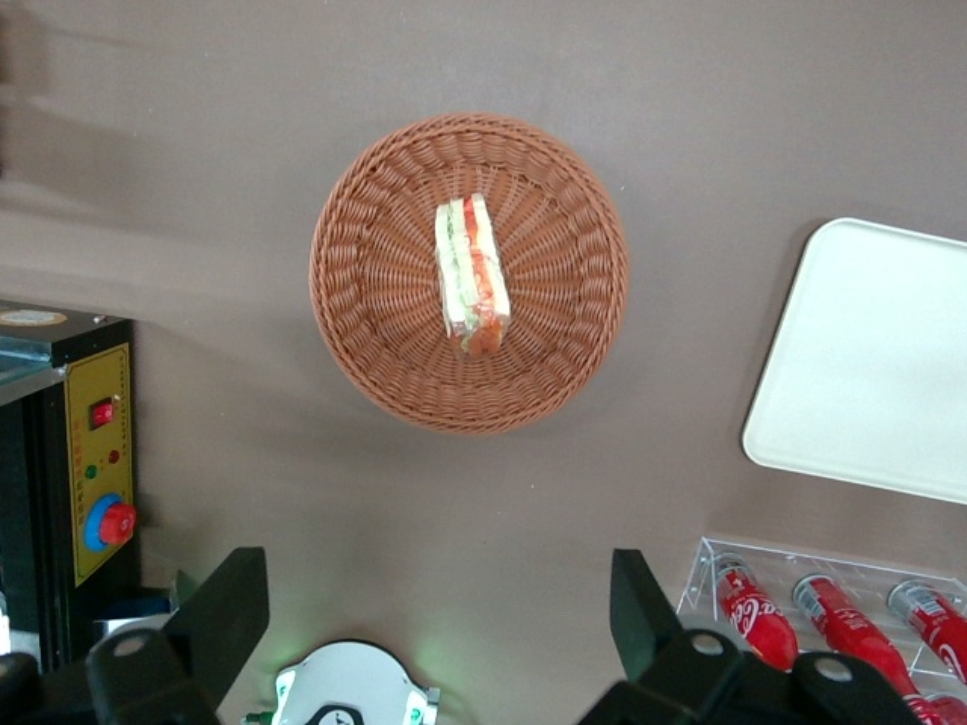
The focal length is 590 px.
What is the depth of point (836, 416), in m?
0.622
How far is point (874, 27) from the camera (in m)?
0.526
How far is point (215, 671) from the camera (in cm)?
12.0
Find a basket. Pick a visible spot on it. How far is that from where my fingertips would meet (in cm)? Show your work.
Where the fingertips would meet: at (444, 558), depth ~ 16.3 cm
Basket: at (363, 272), depth ~ 58.2 cm
Forward = object depth - fingertip depth = 58.2 - 16.3 = 41.9 cm
Right of the fingertips ~ -11.1 cm
Down from the fingertips ~ -14.9 cm
Total distance = sqrt(forward**2 + right**2 + down**2) = sqrt(41.9**2 + (-11.1)**2 + (-14.9)**2) = 45.8 cm
